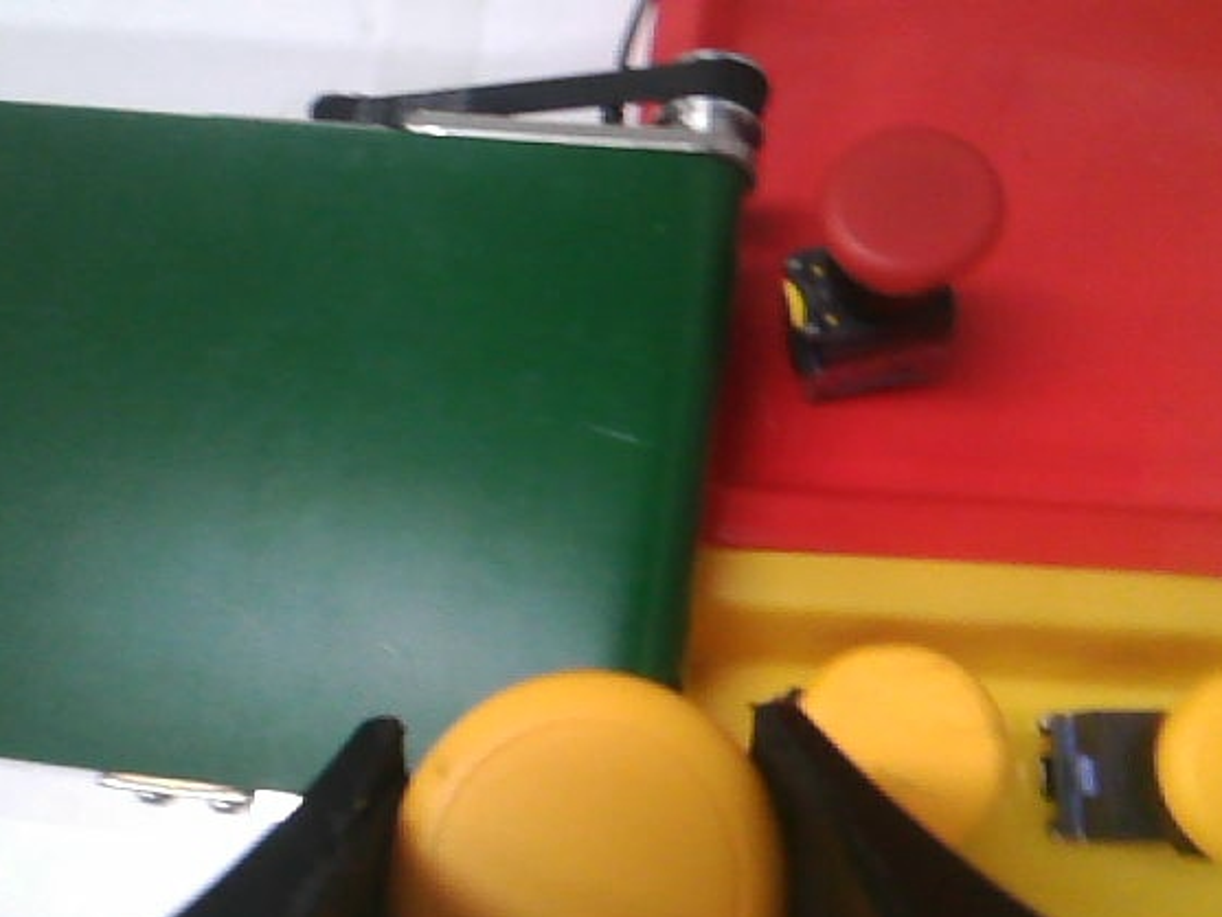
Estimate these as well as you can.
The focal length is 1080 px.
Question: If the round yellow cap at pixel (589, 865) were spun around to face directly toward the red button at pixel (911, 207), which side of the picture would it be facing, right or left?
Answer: Right

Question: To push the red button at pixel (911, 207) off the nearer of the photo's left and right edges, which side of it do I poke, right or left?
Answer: Left

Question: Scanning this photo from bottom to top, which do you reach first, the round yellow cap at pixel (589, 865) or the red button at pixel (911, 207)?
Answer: The round yellow cap

